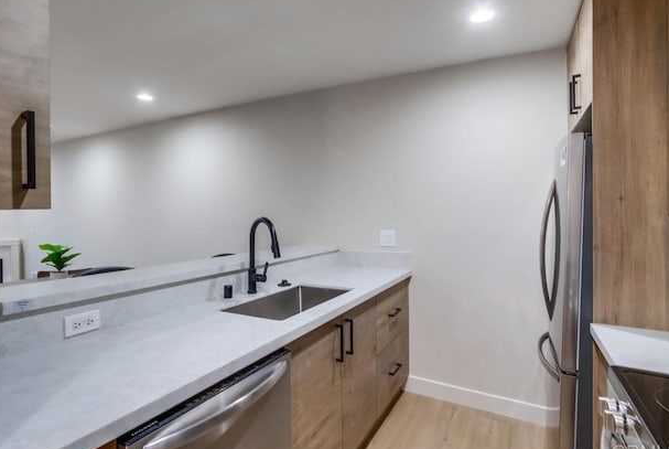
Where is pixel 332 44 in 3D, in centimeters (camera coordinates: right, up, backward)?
(-1, 111, -221)

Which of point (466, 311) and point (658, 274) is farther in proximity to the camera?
point (466, 311)

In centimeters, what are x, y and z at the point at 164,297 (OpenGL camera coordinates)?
(-73, -31, -153)

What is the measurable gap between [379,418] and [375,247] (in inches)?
46.7

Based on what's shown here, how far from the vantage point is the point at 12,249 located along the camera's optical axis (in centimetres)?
524

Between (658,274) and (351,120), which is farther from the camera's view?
(351,120)

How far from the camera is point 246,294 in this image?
191 centimetres

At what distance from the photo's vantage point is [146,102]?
10.9ft

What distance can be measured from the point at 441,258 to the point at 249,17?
1.95 metres

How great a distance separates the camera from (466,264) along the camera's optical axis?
8.28ft

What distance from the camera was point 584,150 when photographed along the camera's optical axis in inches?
59.7

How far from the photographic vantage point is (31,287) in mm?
1257

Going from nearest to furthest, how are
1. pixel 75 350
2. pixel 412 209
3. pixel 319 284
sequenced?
pixel 75 350, pixel 319 284, pixel 412 209

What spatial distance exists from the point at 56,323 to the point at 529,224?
2.49 meters

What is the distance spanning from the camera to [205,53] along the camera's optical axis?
2.32m

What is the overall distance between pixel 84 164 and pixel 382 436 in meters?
4.88

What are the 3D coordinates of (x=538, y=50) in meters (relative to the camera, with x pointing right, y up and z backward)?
(1.28, 1.10, -2.28)

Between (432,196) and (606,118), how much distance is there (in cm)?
125

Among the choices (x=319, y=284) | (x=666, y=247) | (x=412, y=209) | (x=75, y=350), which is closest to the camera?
(x=75, y=350)

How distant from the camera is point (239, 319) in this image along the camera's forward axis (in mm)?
1465

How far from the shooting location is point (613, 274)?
1431 mm

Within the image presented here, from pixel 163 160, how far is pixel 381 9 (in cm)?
307
